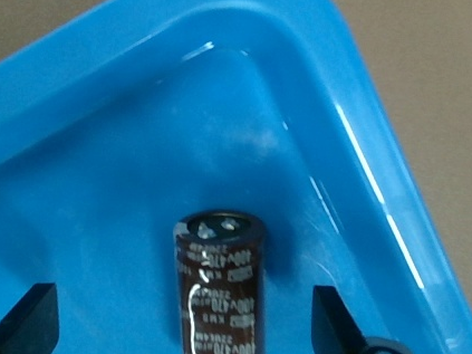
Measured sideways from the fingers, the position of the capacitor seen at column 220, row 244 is 1.3 cm right.
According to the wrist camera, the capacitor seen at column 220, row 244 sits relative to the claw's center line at 3.6 cm up.
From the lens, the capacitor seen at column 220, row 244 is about 12.9 cm away.
